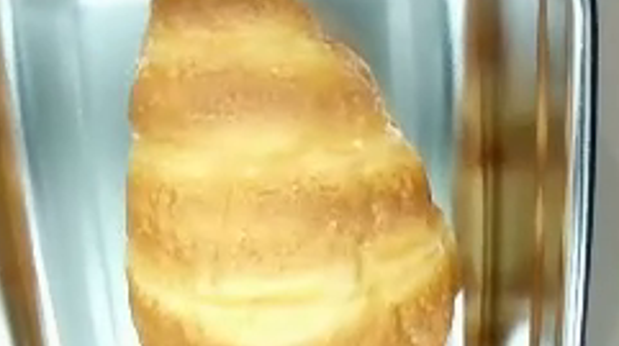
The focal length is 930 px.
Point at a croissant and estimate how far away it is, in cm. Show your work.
Position in the image: (288, 247)
Edge pixels: (124, 255), (456, 265)
Span in pixels = √((456 - 124)² + (265 - 255)²) = 332 px
Physical span ≈ 6.6 cm
Depth = focal length × physical span / span in pixels = 930 × 6.6 / 332 = 18.5 cm
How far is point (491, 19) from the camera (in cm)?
18.6
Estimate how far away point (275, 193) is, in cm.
16.8
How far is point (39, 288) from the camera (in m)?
0.213
